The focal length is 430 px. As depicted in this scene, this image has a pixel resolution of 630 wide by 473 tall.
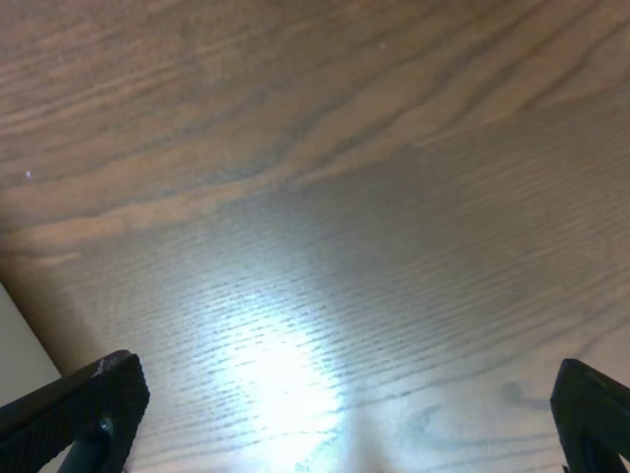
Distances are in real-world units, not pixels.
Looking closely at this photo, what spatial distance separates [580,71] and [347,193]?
0.511ft

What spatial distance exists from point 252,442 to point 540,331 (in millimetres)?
218

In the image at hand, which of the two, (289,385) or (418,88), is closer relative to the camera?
(418,88)

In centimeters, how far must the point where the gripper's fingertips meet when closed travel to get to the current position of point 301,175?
17.8

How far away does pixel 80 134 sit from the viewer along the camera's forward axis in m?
0.252

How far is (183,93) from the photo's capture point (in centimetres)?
24.6

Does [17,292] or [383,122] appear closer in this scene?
[383,122]

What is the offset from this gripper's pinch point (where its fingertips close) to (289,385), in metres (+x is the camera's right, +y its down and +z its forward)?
(-0.023, 0.069, 0.202)

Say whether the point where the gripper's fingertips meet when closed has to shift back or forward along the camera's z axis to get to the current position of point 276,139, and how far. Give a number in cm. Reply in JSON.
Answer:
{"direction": "forward", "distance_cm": 15.7}

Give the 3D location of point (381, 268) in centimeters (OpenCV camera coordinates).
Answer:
(4.3, 2.1, 27.3)

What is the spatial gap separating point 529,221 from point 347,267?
121 mm

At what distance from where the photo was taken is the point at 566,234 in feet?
0.872

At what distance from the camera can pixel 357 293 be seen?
278 mm

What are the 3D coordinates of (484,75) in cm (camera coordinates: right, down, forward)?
(9.9, -9.4, 24.1)

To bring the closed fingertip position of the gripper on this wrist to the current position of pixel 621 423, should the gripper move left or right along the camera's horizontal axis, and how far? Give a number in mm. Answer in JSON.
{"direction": "right", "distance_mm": 46}

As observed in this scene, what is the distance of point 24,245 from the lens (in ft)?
0.887

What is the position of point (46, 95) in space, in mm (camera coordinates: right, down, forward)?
(-150, -79, 247)

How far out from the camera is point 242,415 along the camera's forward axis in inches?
11.93

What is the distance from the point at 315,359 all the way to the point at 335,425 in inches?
2.19

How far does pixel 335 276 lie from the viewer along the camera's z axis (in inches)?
10.81

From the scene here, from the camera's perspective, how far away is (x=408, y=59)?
0.239 m

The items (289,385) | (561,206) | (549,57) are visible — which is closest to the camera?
(549,57)

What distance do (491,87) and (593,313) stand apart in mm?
171

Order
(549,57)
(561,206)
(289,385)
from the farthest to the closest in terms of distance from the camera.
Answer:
1. (289,385)
2. (561,206)
3. (549,57)

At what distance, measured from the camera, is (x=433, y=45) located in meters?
0.237

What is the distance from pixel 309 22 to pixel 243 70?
0.147ft
